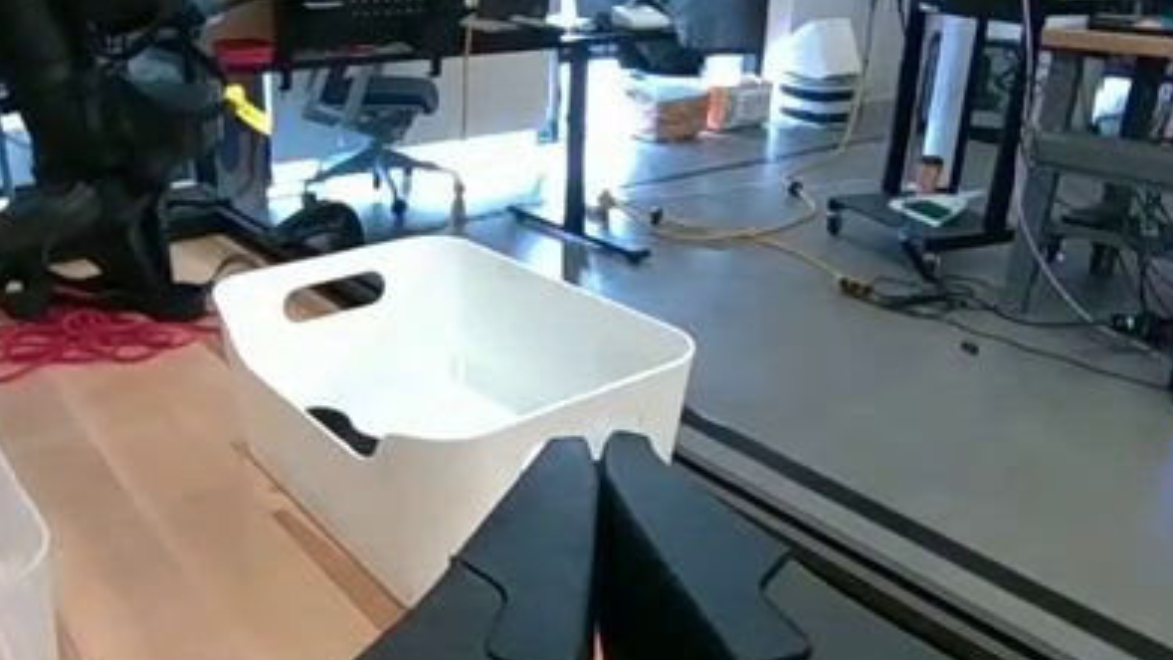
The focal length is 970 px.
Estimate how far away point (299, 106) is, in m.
4.070
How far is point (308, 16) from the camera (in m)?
2.491
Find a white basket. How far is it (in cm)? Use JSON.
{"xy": [488, 365], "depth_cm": 51.1}
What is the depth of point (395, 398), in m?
0.509
